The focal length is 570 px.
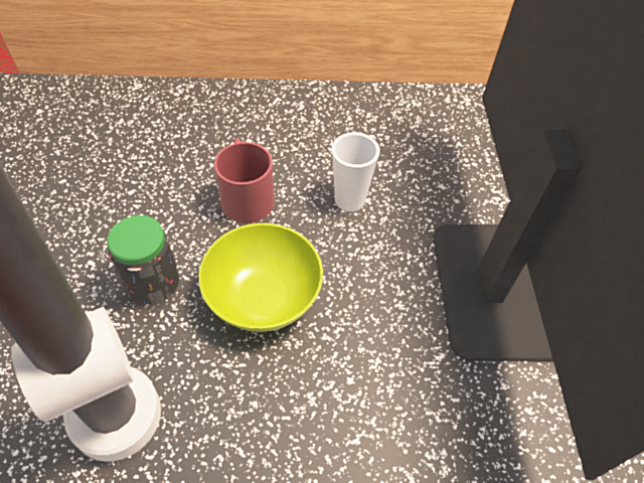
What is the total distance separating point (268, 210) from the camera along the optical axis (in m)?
0.880

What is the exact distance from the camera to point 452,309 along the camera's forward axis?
0.791 meters

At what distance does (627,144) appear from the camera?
0.504 metres

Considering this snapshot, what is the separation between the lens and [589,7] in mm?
570

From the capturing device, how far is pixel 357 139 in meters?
0.844

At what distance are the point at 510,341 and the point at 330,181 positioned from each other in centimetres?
36.8

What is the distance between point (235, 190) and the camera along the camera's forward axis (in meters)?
0.816

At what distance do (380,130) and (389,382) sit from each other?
46.2 centimetres

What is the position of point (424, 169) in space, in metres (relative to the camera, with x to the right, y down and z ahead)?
(0.168, -0.119, 0.955)

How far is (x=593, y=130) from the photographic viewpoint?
56.2cm

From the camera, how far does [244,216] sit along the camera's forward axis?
86.4cm

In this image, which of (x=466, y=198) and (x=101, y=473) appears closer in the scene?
(x=101, y=473)

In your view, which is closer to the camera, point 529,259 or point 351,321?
point 529,259

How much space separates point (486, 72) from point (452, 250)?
0.763 metres

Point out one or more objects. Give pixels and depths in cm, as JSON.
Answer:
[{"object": "mug", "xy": [245, 168], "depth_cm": 89.5}, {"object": "jar", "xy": [143, 259], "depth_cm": 70.3}, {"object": "monitor", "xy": [601, 220], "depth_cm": 54.6}]

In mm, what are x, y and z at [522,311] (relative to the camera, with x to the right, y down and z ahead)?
(273, 95, 794)

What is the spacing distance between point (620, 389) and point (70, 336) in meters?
0.488

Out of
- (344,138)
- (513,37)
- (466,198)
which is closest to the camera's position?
(513,37)
